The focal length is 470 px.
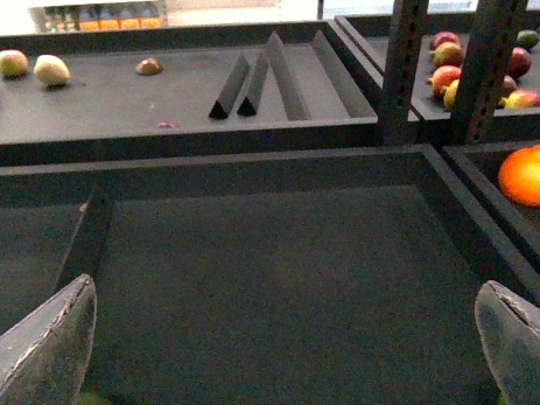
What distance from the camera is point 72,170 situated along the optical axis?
0.780 metres

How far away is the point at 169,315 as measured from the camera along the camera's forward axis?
1.987 feet

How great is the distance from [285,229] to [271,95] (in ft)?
1.808

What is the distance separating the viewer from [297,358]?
560 millimetres

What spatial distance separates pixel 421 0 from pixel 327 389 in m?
0.568

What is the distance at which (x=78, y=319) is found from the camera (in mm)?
87

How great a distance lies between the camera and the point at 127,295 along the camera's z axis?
24.86 inches

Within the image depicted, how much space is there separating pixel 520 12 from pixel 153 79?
2.994 feet

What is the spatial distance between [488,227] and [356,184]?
0.249 meters

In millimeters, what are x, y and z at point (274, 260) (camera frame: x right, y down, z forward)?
(6, 87, 697)

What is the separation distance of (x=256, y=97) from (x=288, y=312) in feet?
2.212

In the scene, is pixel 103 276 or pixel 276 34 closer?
pixel 103 276

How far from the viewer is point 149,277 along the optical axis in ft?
2.173

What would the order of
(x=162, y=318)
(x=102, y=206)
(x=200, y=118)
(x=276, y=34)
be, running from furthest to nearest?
(x=276, y=34)
(x=200, y=118)
(x=102, y=206)
(x=162, y=318)

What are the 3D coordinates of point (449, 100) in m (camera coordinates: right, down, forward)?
(0.407, -0.231, 1.067)

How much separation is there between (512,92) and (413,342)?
2.358 feet

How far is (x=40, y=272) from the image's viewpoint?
66.2cm

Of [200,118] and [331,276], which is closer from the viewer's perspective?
[331,276]

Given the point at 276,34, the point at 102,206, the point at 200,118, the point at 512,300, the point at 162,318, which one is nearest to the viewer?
the point at 512,300

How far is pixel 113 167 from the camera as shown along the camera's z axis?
787 millimetres

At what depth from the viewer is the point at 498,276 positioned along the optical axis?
0.623 meters

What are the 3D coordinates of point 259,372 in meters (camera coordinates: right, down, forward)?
(-0.013, 0.197, 0.542)
